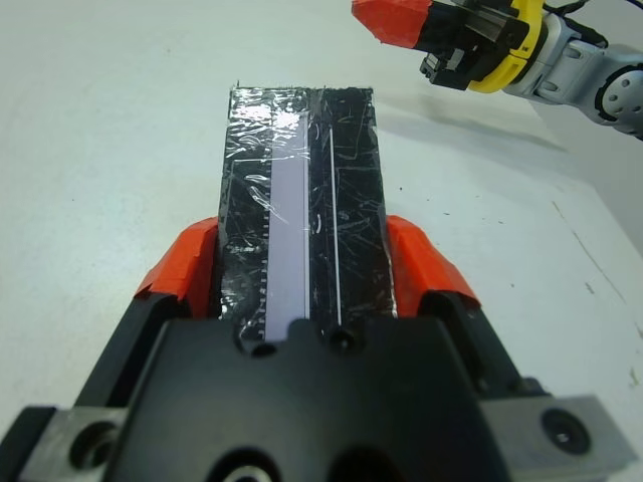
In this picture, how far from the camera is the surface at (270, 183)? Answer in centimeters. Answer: 11.9 cm
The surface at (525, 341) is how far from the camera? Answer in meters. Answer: 0.147 m
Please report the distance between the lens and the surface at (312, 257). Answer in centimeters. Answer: 10.8 cm
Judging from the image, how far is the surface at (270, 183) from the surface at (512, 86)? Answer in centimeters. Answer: 24.3 cm
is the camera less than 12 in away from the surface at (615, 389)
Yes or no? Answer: Yes
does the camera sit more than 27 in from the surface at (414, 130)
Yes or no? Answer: No
